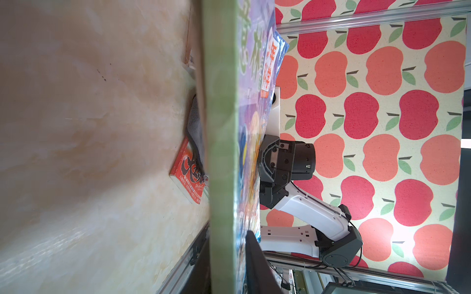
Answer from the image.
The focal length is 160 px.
### is the grey cloth seen at (194,127) left of the jaws
Yes.

### Tell me how much farther the gripper must advance to line up with the grey cloth seen at (194,127). [cm]
30.8

